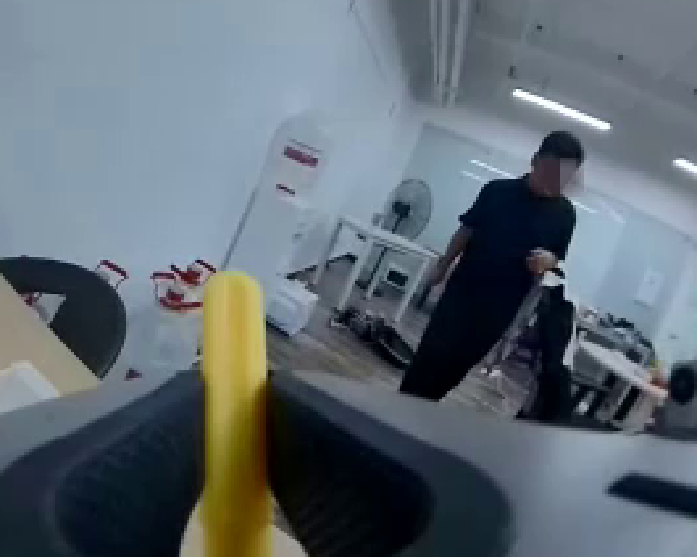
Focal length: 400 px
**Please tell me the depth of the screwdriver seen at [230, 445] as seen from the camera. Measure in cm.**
The camera is 10.4 centimeters from the screwdriver seen at [230, 445].

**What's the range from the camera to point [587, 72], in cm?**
474.7 centimeters.

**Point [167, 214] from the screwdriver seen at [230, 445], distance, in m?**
1.551 meters

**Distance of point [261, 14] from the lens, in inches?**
About 54.9 inches.

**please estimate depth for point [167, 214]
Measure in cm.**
The depth is 146.3 centimeters.

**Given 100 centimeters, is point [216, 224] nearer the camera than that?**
Nope.

